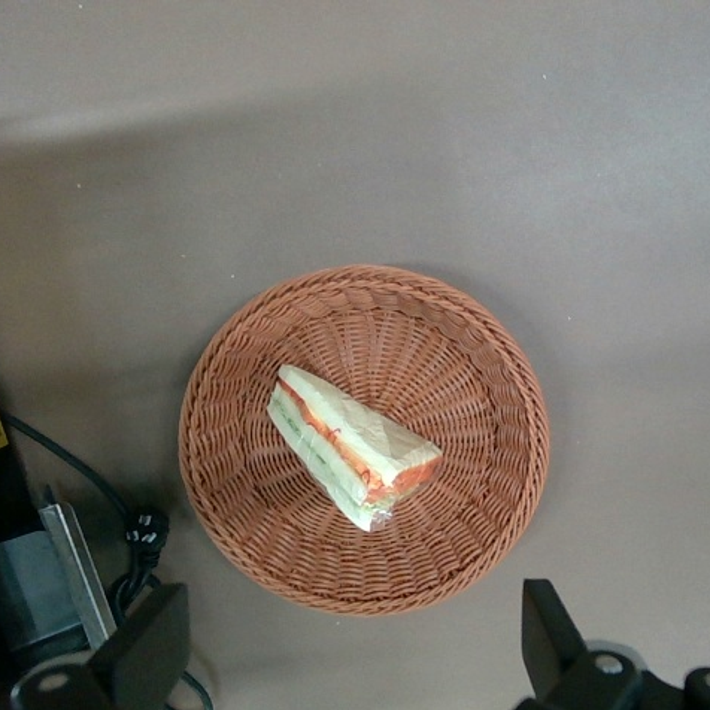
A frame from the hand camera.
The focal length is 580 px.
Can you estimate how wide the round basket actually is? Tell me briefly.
Close to 0.292 meters.
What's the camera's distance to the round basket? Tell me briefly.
0.489 meters from the camera.
